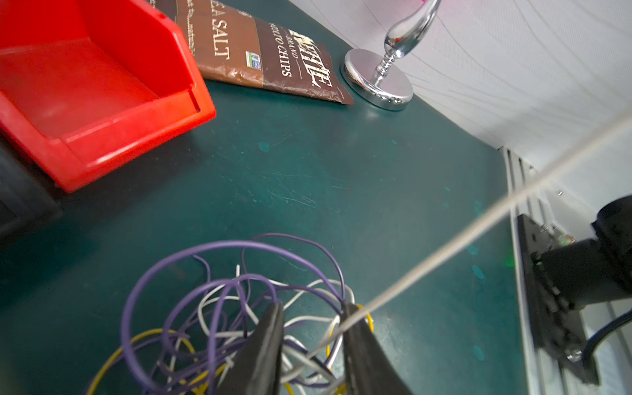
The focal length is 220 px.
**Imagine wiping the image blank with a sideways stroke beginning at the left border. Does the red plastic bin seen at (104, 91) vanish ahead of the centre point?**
Yes

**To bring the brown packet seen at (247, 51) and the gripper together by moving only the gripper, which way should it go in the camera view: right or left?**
Left

